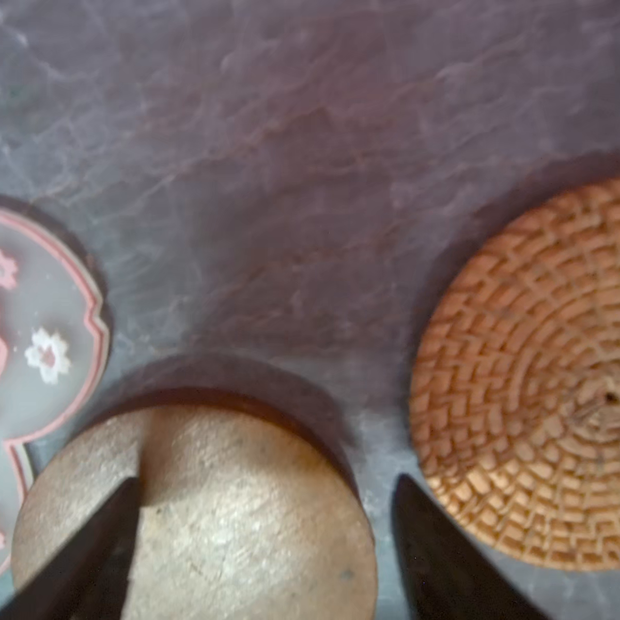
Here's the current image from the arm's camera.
If the left and right halves of the photo were swapped, would the brown disc at (x=586, y=405) end up in the left half?
a) no
b) yes
-> b
Would a leftward swipe starting at the brown disc at (x=586, y=405), as seen by the camera, head toward the wooden disc at (x=255, y=543)?
a) yes
b) no
-> a
